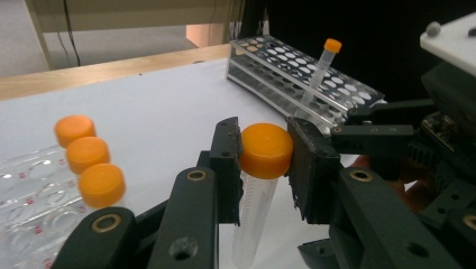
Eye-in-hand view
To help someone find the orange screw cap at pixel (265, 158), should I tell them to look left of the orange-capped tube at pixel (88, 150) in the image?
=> no
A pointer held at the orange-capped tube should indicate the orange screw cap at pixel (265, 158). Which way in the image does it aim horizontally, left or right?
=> right
